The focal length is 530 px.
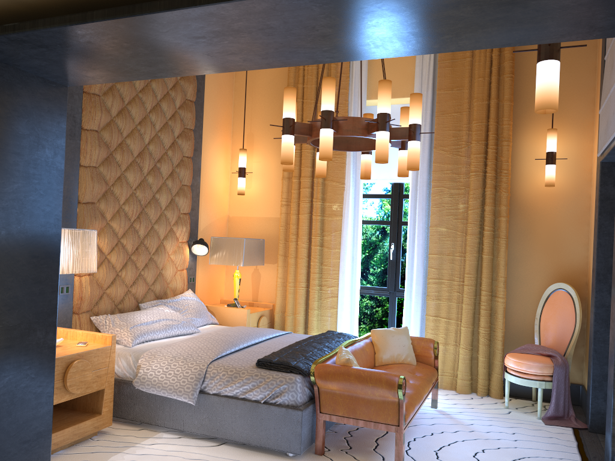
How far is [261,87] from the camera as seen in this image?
6321 millimetres

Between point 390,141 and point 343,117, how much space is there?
41 centimetres

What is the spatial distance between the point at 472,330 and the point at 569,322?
858 mm

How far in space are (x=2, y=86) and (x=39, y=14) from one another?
473mm

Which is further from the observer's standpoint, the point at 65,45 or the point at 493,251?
the point at 493,251

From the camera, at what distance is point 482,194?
17.0 ft

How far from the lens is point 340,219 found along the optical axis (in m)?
5.76

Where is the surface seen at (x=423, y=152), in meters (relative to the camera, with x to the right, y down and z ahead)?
(1.19, -0.91, 5.44)

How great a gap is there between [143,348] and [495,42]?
3.36 metres

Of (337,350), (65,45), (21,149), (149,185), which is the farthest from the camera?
(149,185)

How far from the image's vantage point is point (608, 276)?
4.22 meters

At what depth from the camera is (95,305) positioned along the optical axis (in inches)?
173

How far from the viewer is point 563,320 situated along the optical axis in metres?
4.80

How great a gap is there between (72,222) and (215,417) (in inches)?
74.3

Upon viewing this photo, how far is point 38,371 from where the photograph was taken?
2494mm

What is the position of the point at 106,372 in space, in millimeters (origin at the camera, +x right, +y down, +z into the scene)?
(-1388, 904, 3679)

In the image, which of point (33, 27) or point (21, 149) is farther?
point (21, 149)

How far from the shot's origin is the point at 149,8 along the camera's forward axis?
5.54 ft

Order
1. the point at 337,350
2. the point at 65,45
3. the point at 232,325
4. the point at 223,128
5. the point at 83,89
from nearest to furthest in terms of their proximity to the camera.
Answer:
1. the point at 65,45
2. the point at 337,350
3. the point at 83,89
4. the point at 232,325
5. the point at 223,128

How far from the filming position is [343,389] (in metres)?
3.43

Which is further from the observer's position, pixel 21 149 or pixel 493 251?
pixel 493 251

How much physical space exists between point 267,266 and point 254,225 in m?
0.51

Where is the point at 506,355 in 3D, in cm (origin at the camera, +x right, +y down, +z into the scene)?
(179, 102, 478)
